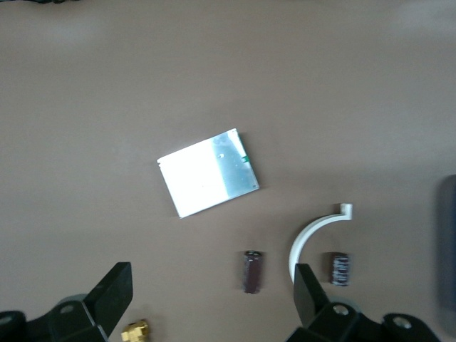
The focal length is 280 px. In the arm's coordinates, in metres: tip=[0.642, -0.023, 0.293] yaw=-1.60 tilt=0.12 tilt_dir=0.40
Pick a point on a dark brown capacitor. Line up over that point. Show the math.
Dark brown capacitor: at (252, 256)
Going straight down, the gripper lands at: (233, 214)
Gap right in the picture ≈ 0.030 m
Gap up in the picture ≈ -0.064 m
Picture right, in the arm's axes = (cos(yaw), sin(yaw)) = (cos(-1.60), sin(-1.60)) = (-0.029, -1.000)
Picture up, in the arm's axes = (-sin(yaw), cos(yaw)) = (1.000, -0.029)
Move = gap right * picture right + gap up * picture up = 0.030 * (-0.029, -1.000) + (-0.064) * (1.000, -0.029) = (-0.065, -0.028) m
New position = tip + move = (0.642, -0.023) + (-0.065, -0.028) = (0.577, -0.051) m
Length of the move = sqrt((-0.065)^2 + (-0.028)^2) = 0.071 m
Lined up to begin with (within 0.02 m)? 0.071 >= 0.02, so no
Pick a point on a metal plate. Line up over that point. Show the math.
Metal plate: at (208, 174)
Going straight down, the gripper lands at: (233, 214)
Gap right in the picture ≈ -0.035 m
Gap up in the picture ≈ 0.068 m
Picture right, in the arm's axes = (cos(yaw), sin(yaw)) = (cos(-1.60), sin(-1.60)) = (-0.029, -1.000)
Picture up, in the arm's axes = (-sin(yaw), cos(yaw)) = (1.000, -0.029)
Move = gap right * picture right + gap up * picture up = -0.035 * (-0.029, -1.000) + 0.068 * (1.000, -0.029) = (0.069, 0.033) m
New position = tip + move = (0.642, -0.023) + (0.069, 0.033) = (0.711, 0.010) m
Length of the move = sqrt(0.069^2 + 0.033^2) = 0.076 m
Lined up to begin with (within 0.02 m)? 0.076 >= 0.02, so no
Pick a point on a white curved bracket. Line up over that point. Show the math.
White curved bracket: at (345, 206)
Going straight down, the gripper lands at: (233, 214)
Gap right in the picture ≈ 0.177 m
Gap up in the picture ≈ 0.012 m
Picture right, in the arm's axes = (cos(yaw), sin(yaw)) = (cos(-1.60), sin(-1.60)) = (-0.029, -1.000)
Picture up, in the arm's axes = (-sin(yaw), cos(yaw)) = (1.000, -0.029)
Move = gap right * picture right + gap up * picture up = 0.177 * (-0.029, -1.000) + 0.012 * (1.000, -0.029) = (0.007, -0.177) m
New position = tip + move = (0.642, -0.023) + (0.007, -0.177) = (0.649, -0.200) m
Length of the move = sqrt(0.007^2 + (-0.177)^2) = 0.177 m
Lined up to begin with (within 0.02 m)? 0.177 >= 0.02, so no
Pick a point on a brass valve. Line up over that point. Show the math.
Brass valve: at (135, 331)
Going straight down, the gripper lands at: (233, 214)
Gap right in the picture ≈ -0.166 m
Gap up in the picture ≈ -0.190 m
Picture right, in the arm's axes = (cos(yaw), sin(yaw)) = (cos(-1.60), sin(-1.60)) = (-0.029, -1.000)
Picture up, in the arm's axes = (-sin(yaw), cos(yaw)) = (1.000, -0.029)
Move = gap right * picture right + gap up * picture up = -0.166 * (-0.029, -1.000) + (-0.190) * (1.000, -0.029) = (-0.185, 0.172) m
New position = tip + move = (0.642, -0.023) + (-0.185, 0.172) = (0.457, 0.149) m
Length of the move = sqrt((-0.185)^2 + 0.172^2) = 0.253 m
Lined up to begin with (within 0.02 m)? 0.253 >= 0.02, so no
